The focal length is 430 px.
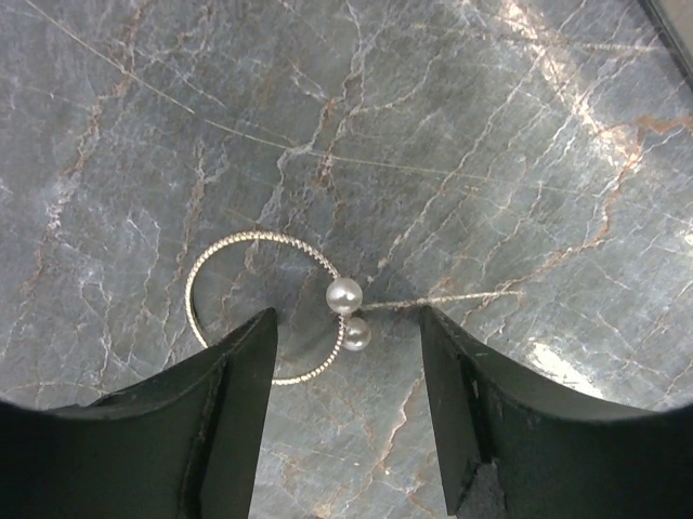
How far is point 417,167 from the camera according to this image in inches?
5.06

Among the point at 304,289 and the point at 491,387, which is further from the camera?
the point at 304,289

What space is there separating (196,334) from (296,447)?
0.068 m

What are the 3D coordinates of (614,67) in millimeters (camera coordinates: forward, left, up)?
(115, -72, 53)

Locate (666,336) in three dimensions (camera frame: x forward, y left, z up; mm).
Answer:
(154, -115, -28)

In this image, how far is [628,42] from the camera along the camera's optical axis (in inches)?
4.43

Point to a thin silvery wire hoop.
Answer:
[261,234]

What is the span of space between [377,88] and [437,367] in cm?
8.1

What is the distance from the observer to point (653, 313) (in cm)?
14.9

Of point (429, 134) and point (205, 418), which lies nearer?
point (205, 418)

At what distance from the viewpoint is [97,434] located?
4.7 cm

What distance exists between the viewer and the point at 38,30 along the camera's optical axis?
0.374 ft

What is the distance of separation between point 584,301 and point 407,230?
0.224 feet

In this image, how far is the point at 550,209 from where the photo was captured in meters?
0.133

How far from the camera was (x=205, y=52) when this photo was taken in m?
0.116

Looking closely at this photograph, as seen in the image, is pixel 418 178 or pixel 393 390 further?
pixel 393 390

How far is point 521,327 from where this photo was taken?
15.3cm

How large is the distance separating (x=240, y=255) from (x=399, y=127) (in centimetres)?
6.6
